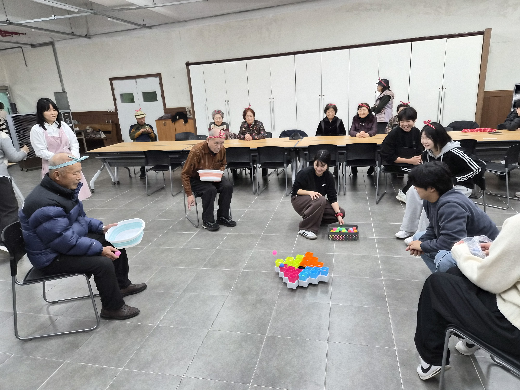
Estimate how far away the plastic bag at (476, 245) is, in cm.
159.1
